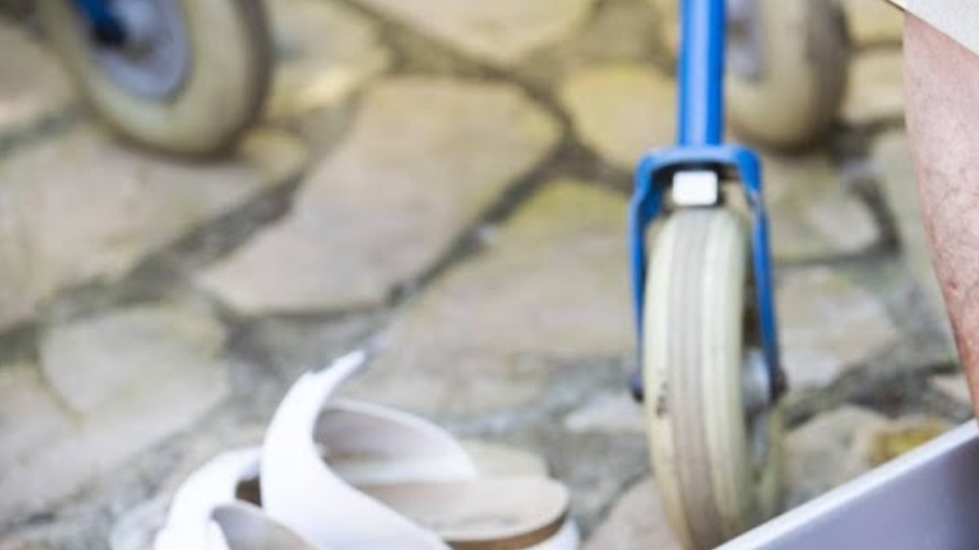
(1) Depth estimate for the walker wheel near (x=707, y=380), please.
Solution: Approximately 167 centimetres.
(2) In the real world, how long is the walker wheel near (x=707, y=380)?
Solution: Approximately 18 centimetres.
